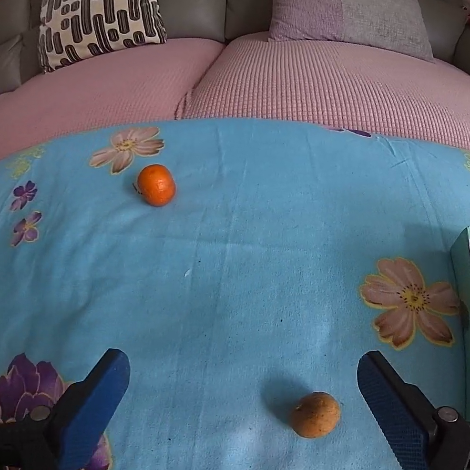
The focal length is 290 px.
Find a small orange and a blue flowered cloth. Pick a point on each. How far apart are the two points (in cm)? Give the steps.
Small orange: pixel (155, 184), depth ≈ 22.4 cm
Blue flowered cloth: pixel (298, 251), depth ≈ 21.1 cm
Difference across the image ≈ 12.5 cm
Depth difference = 22.4 − 21.1 = 1.3 cm
Straight-line distance = √(difference across the image² + depth difference²) = √(12.5² + 1.3²) = 12.6 cm
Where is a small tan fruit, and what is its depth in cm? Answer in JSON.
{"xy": [316, 412], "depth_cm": 13.4}
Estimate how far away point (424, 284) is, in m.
0.191
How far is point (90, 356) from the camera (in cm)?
17.3
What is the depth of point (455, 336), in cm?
16.7
